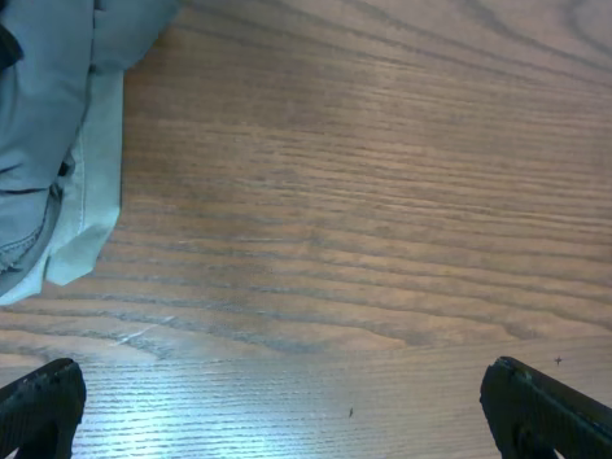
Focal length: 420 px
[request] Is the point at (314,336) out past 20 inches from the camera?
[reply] No.
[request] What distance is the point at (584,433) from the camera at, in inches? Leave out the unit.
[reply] 2.7
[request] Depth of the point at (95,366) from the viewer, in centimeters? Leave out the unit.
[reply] 23.3
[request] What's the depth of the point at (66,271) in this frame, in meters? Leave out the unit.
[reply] 0.220
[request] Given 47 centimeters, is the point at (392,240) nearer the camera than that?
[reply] Yes.
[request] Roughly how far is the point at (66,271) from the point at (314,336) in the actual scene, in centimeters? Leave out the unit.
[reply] 15.0
